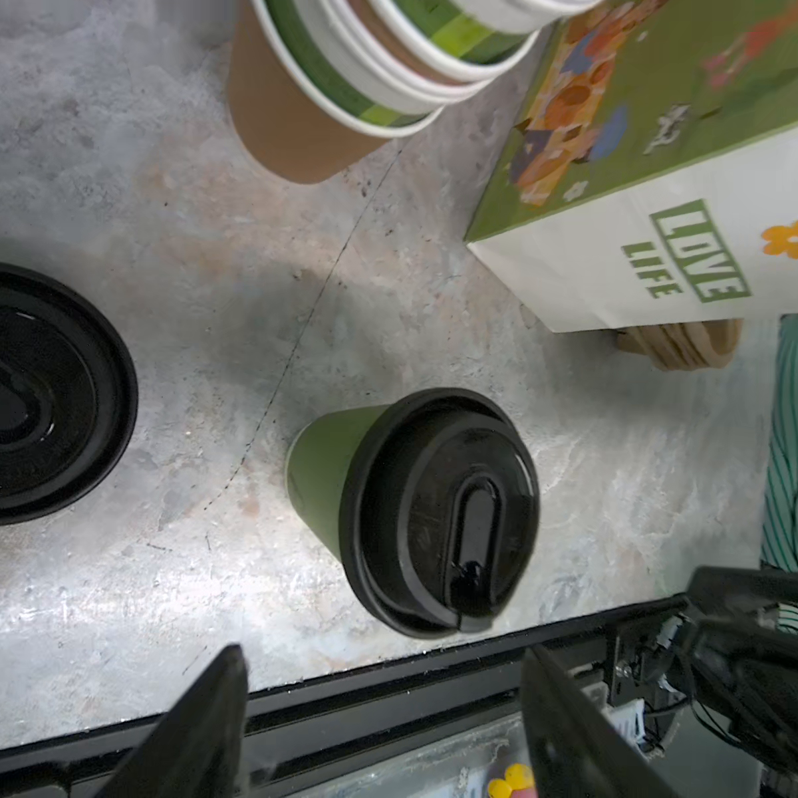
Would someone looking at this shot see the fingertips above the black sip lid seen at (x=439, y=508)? no
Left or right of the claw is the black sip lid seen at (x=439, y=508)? right
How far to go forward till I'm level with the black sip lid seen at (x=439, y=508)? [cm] 6.1 cm
